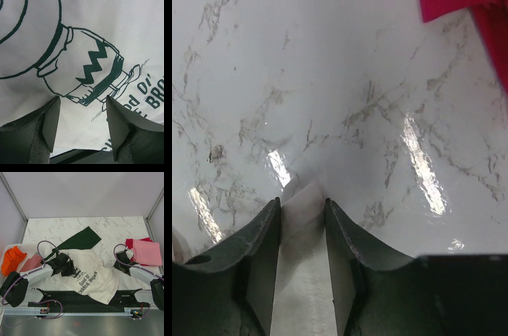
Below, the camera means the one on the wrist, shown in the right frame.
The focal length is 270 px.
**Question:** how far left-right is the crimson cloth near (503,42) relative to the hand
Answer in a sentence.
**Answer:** The left-right offset of the crimson cloth near (503,42) with respect to the end effector is 8.3 centimetres right.

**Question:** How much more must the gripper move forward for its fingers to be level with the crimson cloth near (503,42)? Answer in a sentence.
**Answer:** Looking down the gripper's axis, the fingertips are behind the crimson cloth near (503,42) by 3.0 centimetres.

